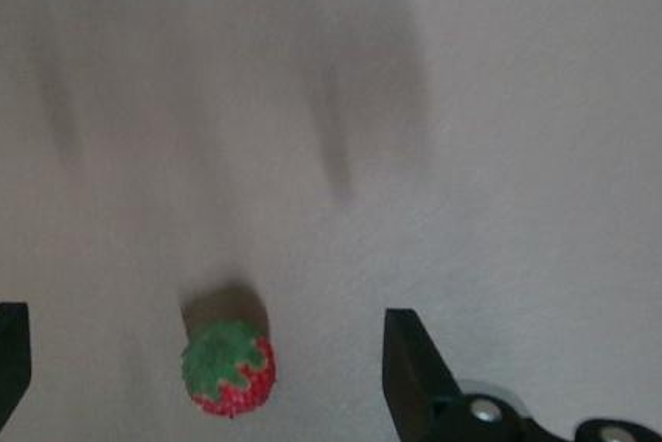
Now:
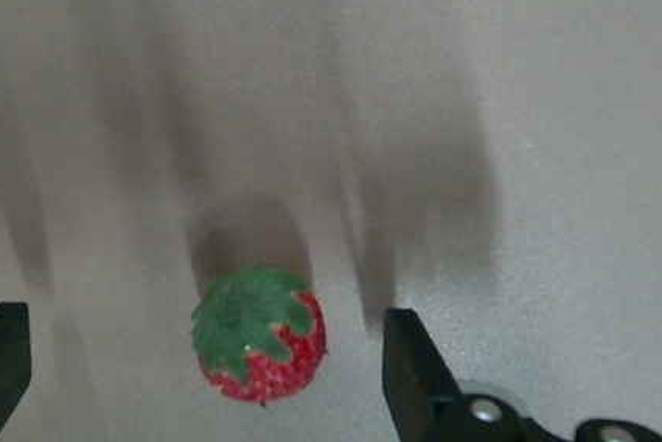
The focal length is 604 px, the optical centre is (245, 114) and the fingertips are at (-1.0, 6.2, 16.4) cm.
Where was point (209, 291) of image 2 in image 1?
[194, 336]
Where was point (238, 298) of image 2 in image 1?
[214, 343]
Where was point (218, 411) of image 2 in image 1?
[201, 421]
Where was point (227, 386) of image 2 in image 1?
[206, 405]
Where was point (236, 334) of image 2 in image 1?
[212, 370]
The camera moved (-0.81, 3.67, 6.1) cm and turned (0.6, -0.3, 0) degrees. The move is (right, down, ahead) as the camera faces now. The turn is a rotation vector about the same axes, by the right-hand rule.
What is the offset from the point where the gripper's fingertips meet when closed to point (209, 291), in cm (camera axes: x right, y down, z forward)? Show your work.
Same point in image 1: (194, 336)
Lens distortion: small
Without the rotation = (194, 336) rotated by (-0.6, 0.3, 0) degrees = (197, 343)
Shift in y = 343 - 291 = 52 px
Pixels from centre = 343 - 114 = 229 px
Depth = (focal length * move down - pixels from centre * move ahead) / shift = (604 * 3.67 - 229 * 6.1) / 52 = (2216.68 - 1396.9) / 52 = 819.78 / 52 = 15.8 cm
Right of the camera = (x - centre x) * depth / focal length = (209 - 245) * 15.8 / 604 = -0.9 cm
Down from the camera = (y - centre y) * depth / focal length = (291 - 114) * 15.8 / 604 = 4.6 cm
Offset = (right, down, depth) - fingertips = (-0.9, 4.6, 15.8) - (-1.0, 6.2, 16.4) = (0.1, -1.6, -0.6) cm
Is that point where the fingertips would close? maybe
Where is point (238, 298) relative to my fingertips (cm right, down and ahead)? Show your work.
Same point in image 1: (214, 343)
Lens distortion: small
Without the rotation = (214, 343) rotated by (-0.6, 0.3, 0) degrees = (217, 350)
Shift in y = 350 - 298 = 52 px
Pixels from centre = 350 - 114 = 236 px
Depth = (focal length * move down - pixels from centre * move ahead) / shift = (604 * 3.67 - 236 * 6.1) / 52 = (2216.68 - 1439.6) / 52 = 777.08 / 52 = 14.9 cm
Right of the camera = (x - centre x) * depth / focal length = (238 - 245) * 14.9 / 604 = -0.2 cm
Down from the camera = (y - centre y) * depth / focal length = (298 - 114) * 14.9 / 604 = 4.5 cm
Offset = (right, down, depth) - fingertips = (-0.2, 4.5, 14.9) - (-1.0, 6.2, 16.4) = (0.8, -1.7, -1.5) cm
Is that point where the fingertips would close? maybe
